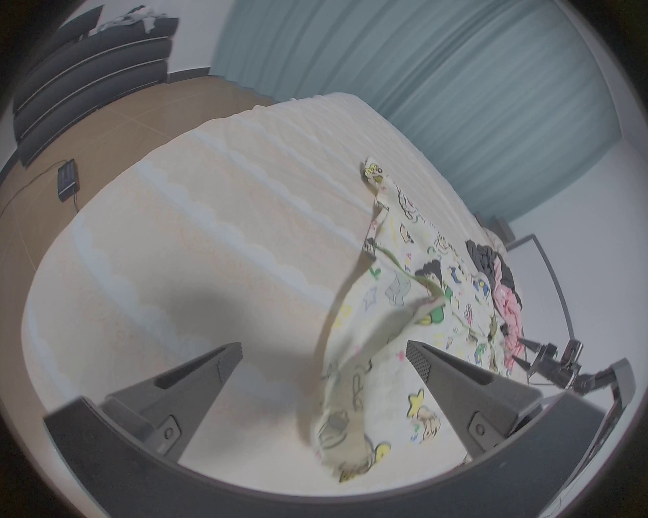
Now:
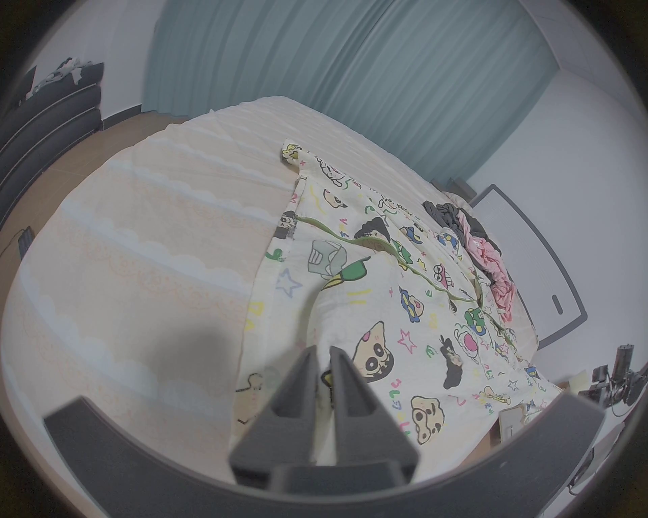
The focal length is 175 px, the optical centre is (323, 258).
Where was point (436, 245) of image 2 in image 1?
[471, 288]
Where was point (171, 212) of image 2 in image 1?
[274, 216]
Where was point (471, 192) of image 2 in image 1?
[511, 235]
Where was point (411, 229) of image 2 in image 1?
[455, 269]
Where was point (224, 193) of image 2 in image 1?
[319, 206]
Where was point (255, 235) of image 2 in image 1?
[345, 258]
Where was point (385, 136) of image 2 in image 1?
[443, 158]
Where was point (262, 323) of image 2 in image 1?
[347, 340]
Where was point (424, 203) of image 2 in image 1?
[467, 242]
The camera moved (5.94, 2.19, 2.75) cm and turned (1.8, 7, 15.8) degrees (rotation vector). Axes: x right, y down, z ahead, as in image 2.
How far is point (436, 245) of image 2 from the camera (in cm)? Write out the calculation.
Match in image 1: (471, 288)
Lens distortion: too large to triangulate
Depth by eye ≈ 30.0 cm
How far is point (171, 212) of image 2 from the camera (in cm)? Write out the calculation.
Match in image 1: (274, 216)
Lens distortion: too large to triangulate
Depth by eye ≈ 11.7 cm
